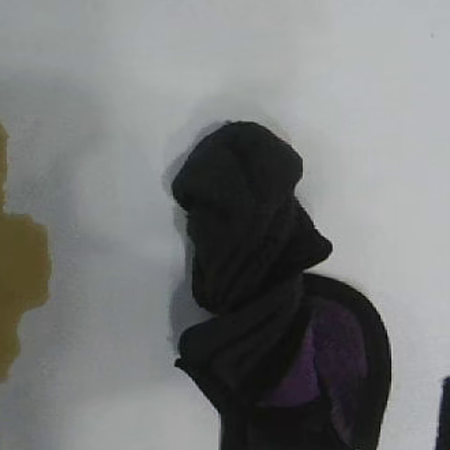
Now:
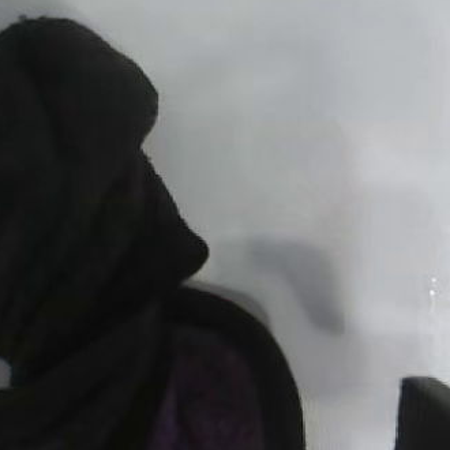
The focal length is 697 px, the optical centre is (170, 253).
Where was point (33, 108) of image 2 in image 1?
[235, 168]
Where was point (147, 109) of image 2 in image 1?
[297, 168]
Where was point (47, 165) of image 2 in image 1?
[243, 198]
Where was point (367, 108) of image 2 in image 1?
[428, 169]
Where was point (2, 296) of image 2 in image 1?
[217, 268]
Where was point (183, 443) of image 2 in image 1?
[317, 357]
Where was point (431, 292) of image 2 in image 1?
out of view
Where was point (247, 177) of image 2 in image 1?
[354, 210]
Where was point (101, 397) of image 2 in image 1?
[273, 323]
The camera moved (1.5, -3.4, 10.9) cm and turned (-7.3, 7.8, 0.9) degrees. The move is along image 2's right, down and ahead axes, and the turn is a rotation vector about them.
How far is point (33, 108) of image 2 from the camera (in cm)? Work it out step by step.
Match in image 1: (235, 168)
Lens distortion: small
With the camera's turn undone = (235, 168) rotated by (7.3, -7.8, -0.9) degrees = (138, 76)
Parallax in x = 138 − 33 = 105 px
Pixels from centre = 138 − 170 = -32 px
Depth = (focal length × move right − pixels from centre × move ahead) ÷ parallax = (697 × 1.5 − (-32) × 10.9) ÷ 105 = (1045.5 − (-348.8)) ÷ 105 = 1394.3 ÷ 105 = 13.3 cm
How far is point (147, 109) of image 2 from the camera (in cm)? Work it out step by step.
Match in image 1: (297, 168)
Lens distortion: small
With the camera's turn undone = (297, 168) rotated by (7.3, -7.8, -0.9) degrees = (200, 77)
Parallax in x = 200 − 147 = 53 px
Pixels from centre = 200 − 170 = 30 px
Depth = (focal length × move right − pixels from centre × move ahead) ÷ parallax = (697 × 1.5 − 30 × 10.9) ÷ 53 = (1045.5 − 327) ÷ 53 = 718.5 ÷ 53 = 13.6 cm
